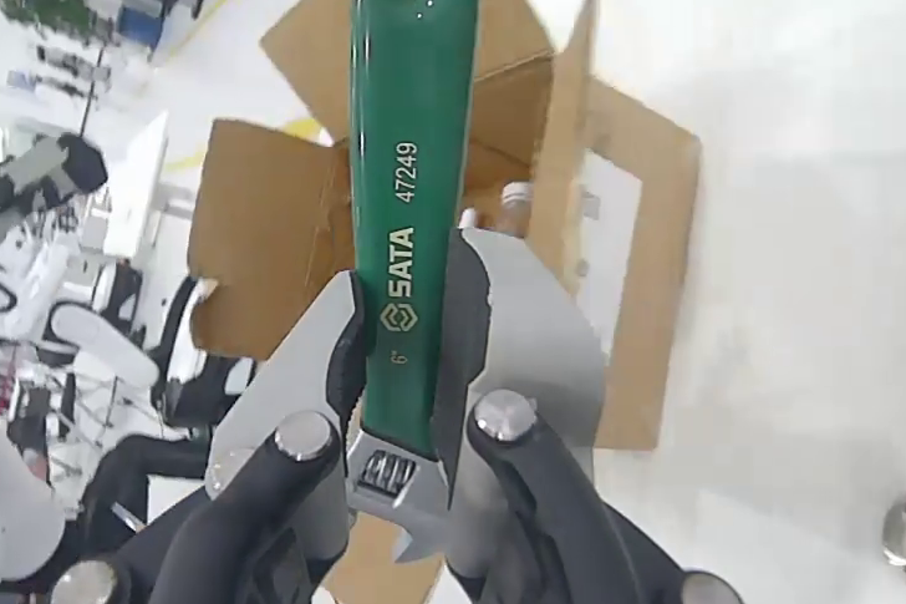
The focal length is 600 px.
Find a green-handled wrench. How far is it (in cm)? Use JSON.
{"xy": [415, 3], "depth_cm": 9.4}
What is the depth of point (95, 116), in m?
6.44
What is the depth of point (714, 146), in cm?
43.5
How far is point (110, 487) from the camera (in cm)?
206.0
